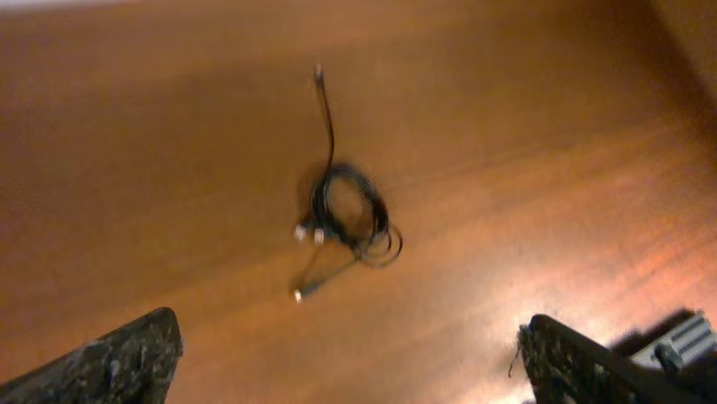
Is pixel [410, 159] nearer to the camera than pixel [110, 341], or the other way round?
pixel [110, 341]

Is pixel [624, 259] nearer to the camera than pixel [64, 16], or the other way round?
pixel [64, 16]

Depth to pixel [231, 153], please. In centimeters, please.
48.2 cm

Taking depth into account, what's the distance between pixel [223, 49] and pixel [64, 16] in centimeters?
20.1 cm

